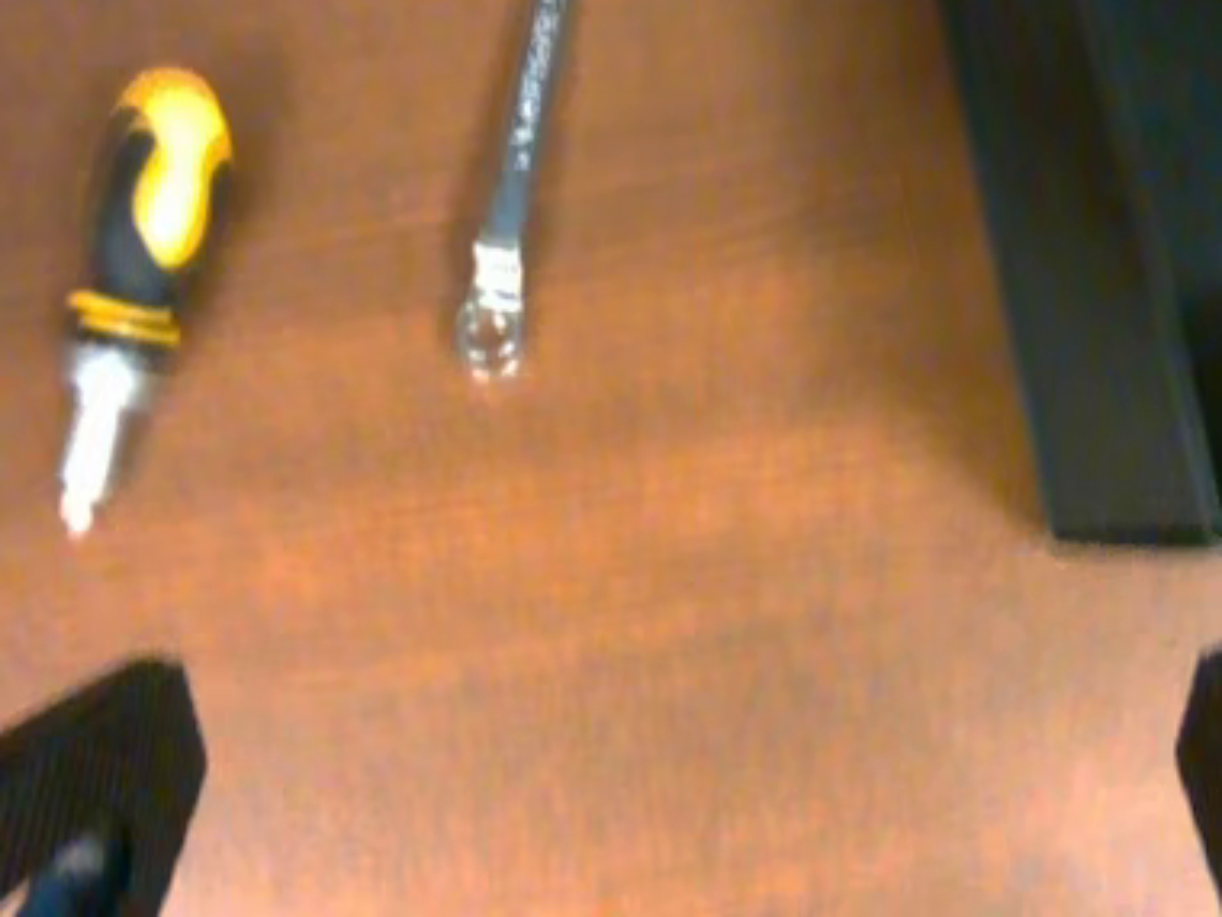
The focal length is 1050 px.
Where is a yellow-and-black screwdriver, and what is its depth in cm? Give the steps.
Location: (168, 133)
Edges: (64, 515), (188, 72)
Apparent size = sqrt((188 - 64)^2 + (515 - 72)^2) = 460 px
Physical size: about 12.0 cm
Distance = focal length * physical size / apparent size = 1050 * 12.0 / 460 = 27.4 cm
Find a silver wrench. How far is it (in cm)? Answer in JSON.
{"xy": [490, 316], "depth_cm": 28.6}
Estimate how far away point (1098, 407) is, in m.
0.25
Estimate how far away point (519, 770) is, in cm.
26.9
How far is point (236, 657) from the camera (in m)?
0.27
